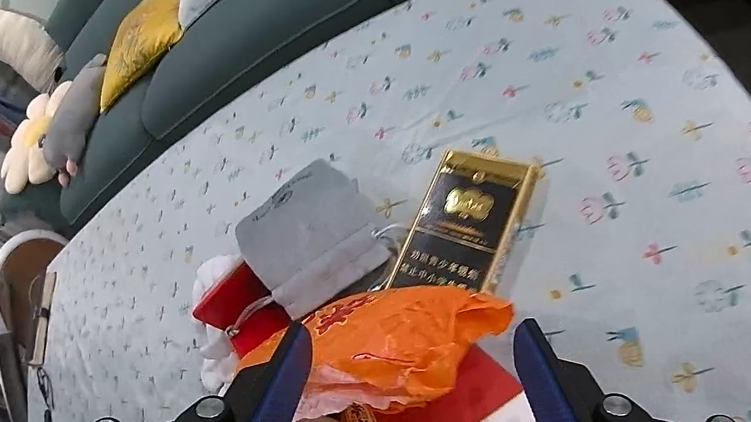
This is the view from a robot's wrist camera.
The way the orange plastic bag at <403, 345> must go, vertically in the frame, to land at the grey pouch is up.
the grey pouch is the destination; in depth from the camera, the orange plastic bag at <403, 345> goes farther
